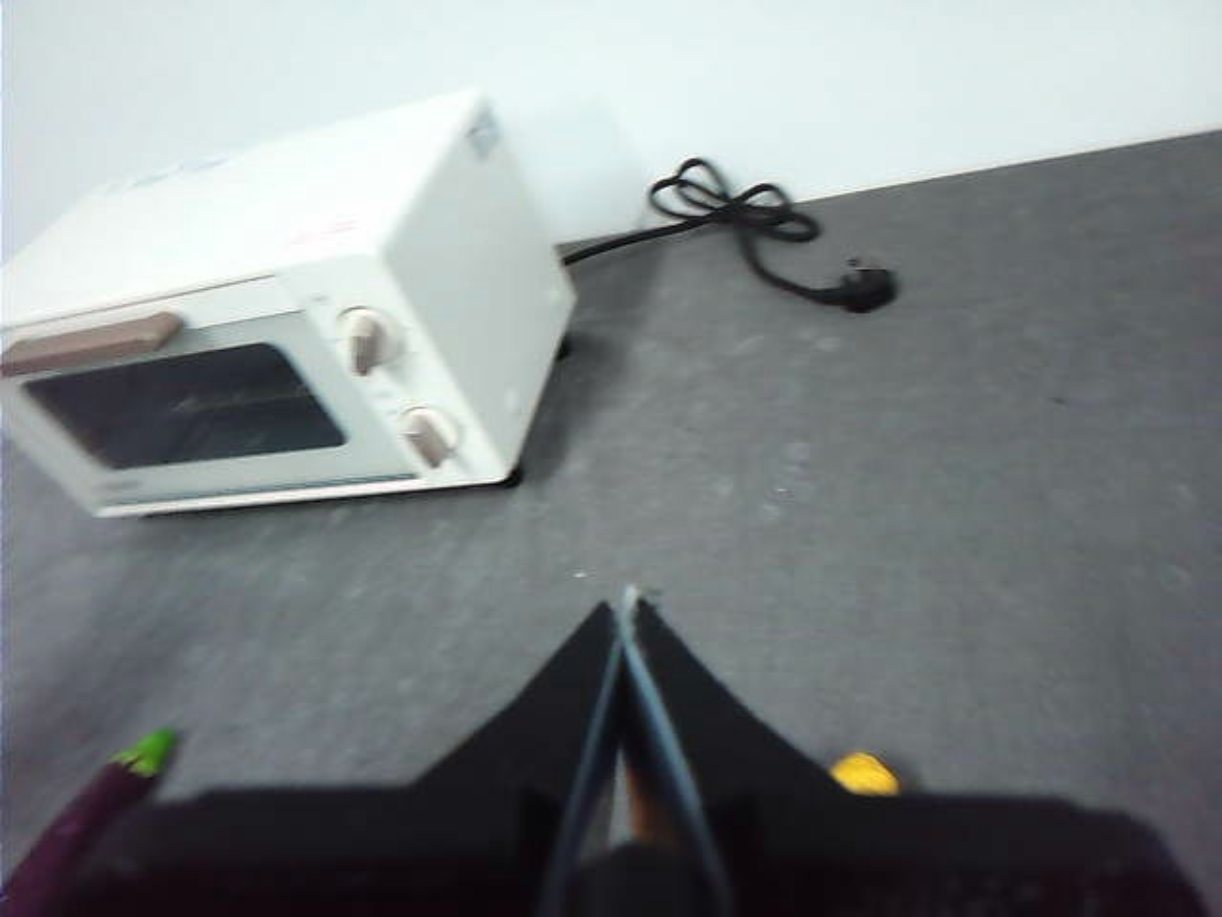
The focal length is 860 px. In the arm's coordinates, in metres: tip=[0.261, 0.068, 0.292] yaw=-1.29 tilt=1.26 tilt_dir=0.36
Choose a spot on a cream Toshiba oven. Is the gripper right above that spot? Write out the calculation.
Cream Toshiba oven: at (319, 314)
Going straight down, the gripper lands: below the picture
Offset right in the picture ≈ -0.200 m
Offset up in the picture ≈ 0.336 m
Picture right, in the arm's axes = (cos(yaw), sin(yaw)) = (cos(-1.29), sin(-1.29)) = (0.277, -0.961)
Picture up, in the arm's axes = (-sin(yaw), cos(yaw)) = (0.961, 0.277)
Move = offset right × picture right + offset up × picture up = -0.200 × (0.277, -0.961) + 0.336 × (0.961, 0.277) = (0.267, 0.285) m
Target = tip + move = (0.261, 0.068) + (0.267, 0.285) = (0.528, 0.353) m
Length of the move = √(0.267² + 0.285²) = 0.391 m
Lined up (within 0.02 m)? 0.391 ≥ 0.02, so no
